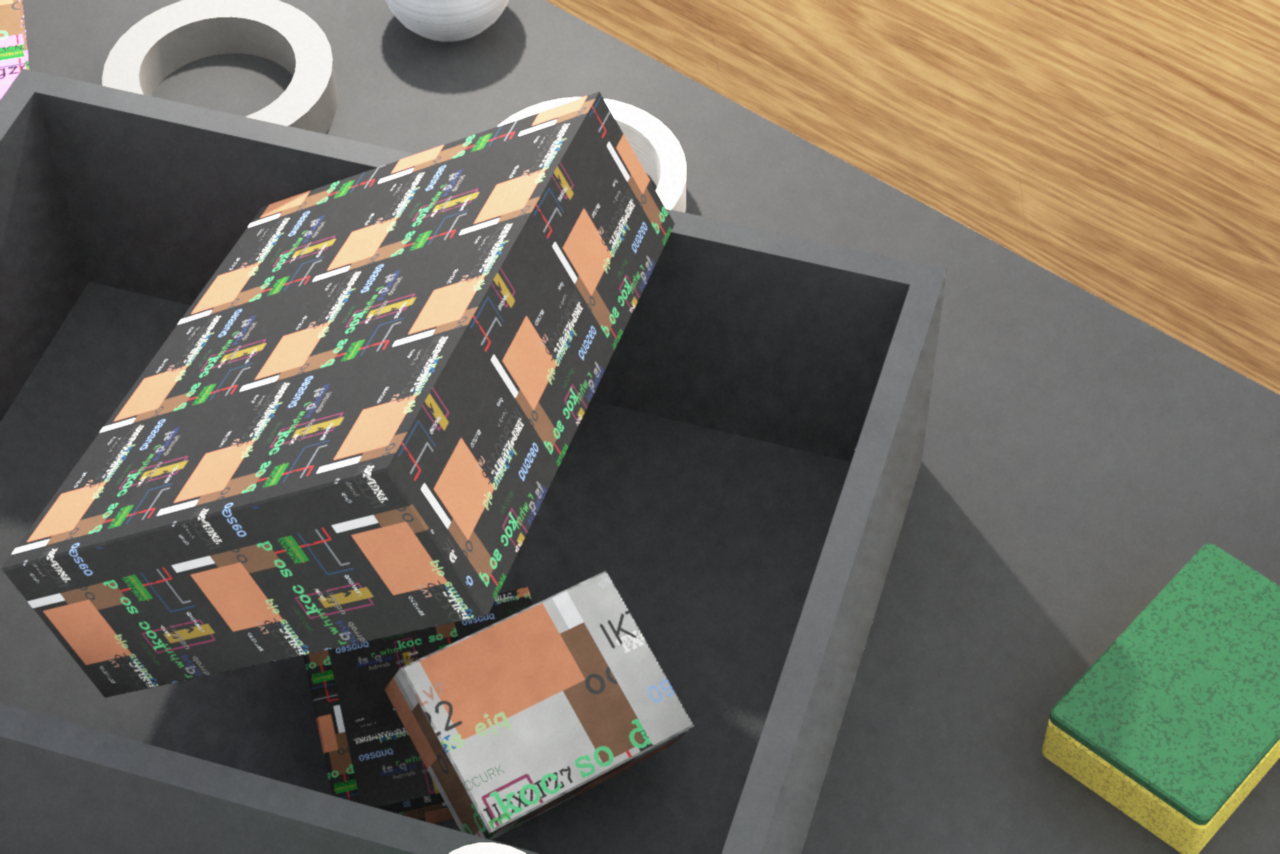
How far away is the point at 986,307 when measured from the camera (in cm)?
105.6

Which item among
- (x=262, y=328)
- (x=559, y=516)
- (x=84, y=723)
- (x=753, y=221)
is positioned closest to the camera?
(x=262, y=328)

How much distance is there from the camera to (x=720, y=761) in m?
0.904

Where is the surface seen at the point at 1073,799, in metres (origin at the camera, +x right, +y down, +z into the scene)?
(0.166, 0.143, 0.895)

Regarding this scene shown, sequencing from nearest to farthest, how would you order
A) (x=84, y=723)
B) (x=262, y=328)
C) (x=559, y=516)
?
(x=262, y=328)
(x=84, y=723)
(x=559, y=516)

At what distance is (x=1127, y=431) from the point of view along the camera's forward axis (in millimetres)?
1009

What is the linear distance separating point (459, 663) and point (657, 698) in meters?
0.076

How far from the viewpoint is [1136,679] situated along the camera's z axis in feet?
2.927

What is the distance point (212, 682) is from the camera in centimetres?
93.0

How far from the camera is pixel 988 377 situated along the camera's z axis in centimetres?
102.9

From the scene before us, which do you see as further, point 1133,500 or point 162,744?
point 1133,500

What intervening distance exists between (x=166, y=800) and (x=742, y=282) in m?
0.311

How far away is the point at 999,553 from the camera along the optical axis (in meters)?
0.969

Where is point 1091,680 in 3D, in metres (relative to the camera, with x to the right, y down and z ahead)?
(0.173, 0.097, 0.892)

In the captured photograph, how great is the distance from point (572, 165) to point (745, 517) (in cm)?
19.5

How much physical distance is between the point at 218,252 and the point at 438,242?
21.3 centimetres

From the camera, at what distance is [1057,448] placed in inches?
39.51

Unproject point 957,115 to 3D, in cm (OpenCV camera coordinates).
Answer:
(21.2, -20.8, 155.9)

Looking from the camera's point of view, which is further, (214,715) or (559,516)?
(559,516)

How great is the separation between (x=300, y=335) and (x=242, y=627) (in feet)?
0.374

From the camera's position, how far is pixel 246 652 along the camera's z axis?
31.06 inches

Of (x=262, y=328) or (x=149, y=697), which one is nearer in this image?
(x=262, y=328)

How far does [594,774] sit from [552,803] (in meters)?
0.019
